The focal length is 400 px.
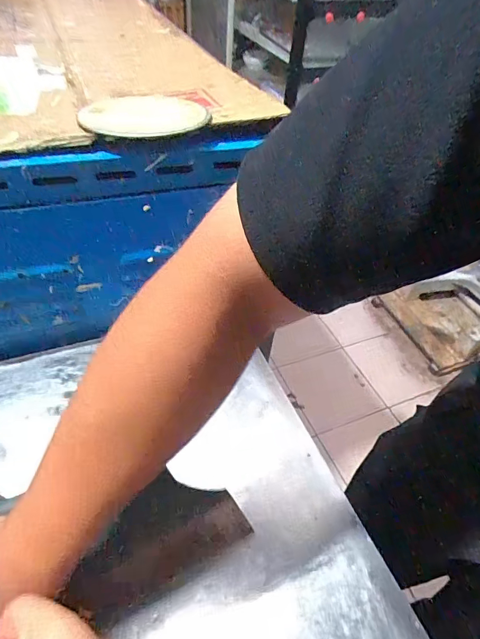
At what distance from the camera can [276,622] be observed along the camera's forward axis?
0.33m

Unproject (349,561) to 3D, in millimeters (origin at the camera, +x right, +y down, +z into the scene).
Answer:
(99, 218, 363)

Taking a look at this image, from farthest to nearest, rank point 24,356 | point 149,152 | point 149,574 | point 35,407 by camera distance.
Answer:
point 24,356, point 35,407, point 149,152, point 149,574

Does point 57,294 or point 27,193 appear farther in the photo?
point 57,294

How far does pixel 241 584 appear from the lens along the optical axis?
0.34 m

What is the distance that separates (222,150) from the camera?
16.88 inches

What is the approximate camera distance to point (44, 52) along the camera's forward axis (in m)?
0.66

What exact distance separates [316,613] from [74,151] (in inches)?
18.29

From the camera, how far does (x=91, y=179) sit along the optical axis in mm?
399

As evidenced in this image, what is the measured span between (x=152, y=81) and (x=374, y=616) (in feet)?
3.17

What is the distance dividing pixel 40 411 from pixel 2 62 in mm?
486

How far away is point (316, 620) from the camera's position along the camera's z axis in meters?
0.33

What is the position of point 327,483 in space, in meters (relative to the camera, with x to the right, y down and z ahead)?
(0.091, 0.171, 0.419)

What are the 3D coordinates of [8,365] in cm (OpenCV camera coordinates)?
(-28.0, 5.6, 48.7)

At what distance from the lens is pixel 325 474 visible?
1.392ft

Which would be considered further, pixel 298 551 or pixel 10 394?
pixel 10 394

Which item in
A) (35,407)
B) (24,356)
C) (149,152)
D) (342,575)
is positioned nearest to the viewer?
(342,575)

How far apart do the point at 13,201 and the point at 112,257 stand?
0.12 meters

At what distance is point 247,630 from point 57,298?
386 mm

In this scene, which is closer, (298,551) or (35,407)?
(298,551)

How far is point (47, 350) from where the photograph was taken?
507mm

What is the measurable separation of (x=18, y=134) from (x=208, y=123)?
18.2 cm

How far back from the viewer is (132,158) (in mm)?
401
